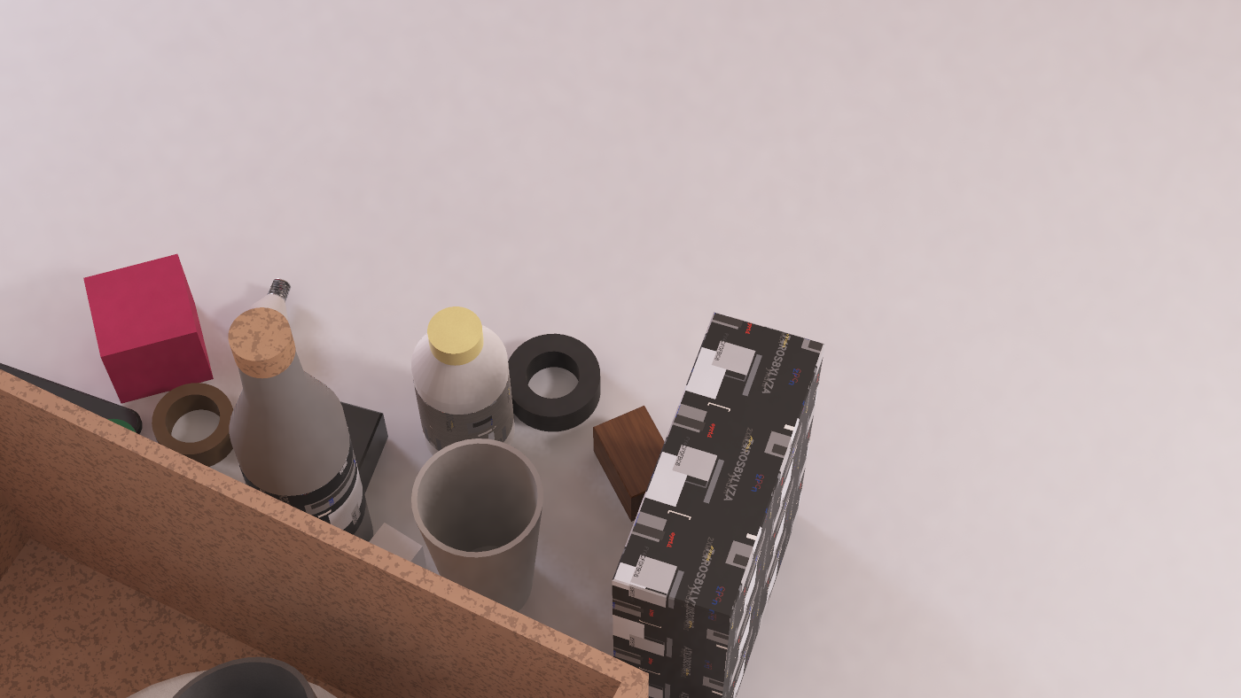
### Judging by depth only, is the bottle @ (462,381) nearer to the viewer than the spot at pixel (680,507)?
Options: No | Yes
No

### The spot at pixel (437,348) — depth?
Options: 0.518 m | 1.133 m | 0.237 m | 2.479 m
1.133 m

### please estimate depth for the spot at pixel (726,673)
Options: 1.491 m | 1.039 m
1.039 m

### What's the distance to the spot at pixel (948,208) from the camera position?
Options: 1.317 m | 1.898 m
1.317 m

